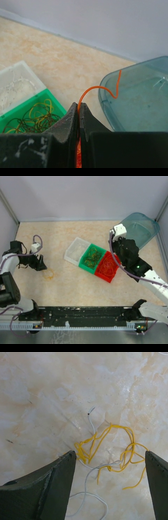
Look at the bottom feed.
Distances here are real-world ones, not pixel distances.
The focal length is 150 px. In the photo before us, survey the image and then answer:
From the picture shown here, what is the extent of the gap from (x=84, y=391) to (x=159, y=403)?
0.399 feet

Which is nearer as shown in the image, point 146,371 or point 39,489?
point 39,489

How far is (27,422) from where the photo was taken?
0.689 feet

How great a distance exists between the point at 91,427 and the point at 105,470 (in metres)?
0.07

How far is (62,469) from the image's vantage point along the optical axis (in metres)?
0.11

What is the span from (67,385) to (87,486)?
0.491 feet

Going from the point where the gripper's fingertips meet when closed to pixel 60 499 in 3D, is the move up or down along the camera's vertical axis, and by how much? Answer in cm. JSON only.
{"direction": "down", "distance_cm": 2.5}

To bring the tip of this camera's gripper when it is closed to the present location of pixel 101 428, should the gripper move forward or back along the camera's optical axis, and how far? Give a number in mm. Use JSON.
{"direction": "forward", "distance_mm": 75}

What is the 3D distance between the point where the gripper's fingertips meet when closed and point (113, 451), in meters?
0.08

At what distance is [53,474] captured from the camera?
97 mm

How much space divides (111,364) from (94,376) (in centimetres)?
3.0

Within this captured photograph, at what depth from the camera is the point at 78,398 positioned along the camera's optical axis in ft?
0.70

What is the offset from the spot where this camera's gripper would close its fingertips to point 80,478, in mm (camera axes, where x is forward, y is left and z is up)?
(81, 30, -44)

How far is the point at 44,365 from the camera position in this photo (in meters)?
0.20

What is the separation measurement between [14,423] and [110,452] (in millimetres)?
136

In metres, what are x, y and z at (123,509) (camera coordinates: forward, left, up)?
(0.244, -0.065, -0.123)

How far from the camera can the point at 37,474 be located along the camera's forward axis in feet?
0.31

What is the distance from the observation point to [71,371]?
207mm

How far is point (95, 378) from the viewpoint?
0.21 m

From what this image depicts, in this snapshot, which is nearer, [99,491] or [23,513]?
[23,513]

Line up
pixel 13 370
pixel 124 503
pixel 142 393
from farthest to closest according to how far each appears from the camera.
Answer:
pixel 124 503 → pixel 142 393 → pixel 13 370

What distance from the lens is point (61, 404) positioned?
21.1 cm

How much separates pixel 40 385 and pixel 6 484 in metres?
0.15

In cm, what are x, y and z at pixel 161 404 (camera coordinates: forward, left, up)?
(22.8, -12.6, 5.2)

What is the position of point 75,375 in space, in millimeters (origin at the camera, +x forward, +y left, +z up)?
(208, 11, 82)

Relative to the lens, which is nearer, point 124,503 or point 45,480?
point 45,480

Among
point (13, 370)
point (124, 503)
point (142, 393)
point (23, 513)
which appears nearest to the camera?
point (23, 513)
